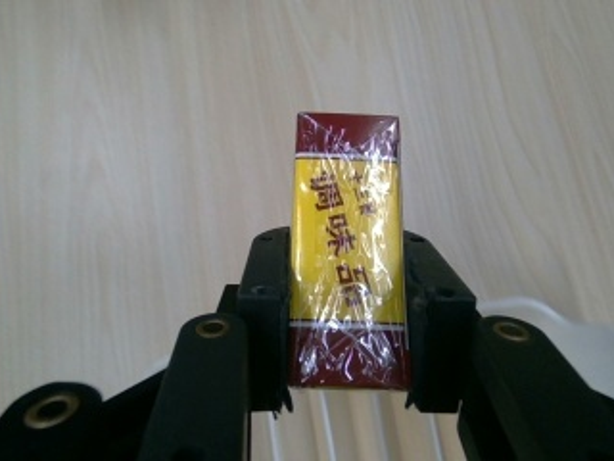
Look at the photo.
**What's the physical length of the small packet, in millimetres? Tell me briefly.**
Estimated 59 mm.

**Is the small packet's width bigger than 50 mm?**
no

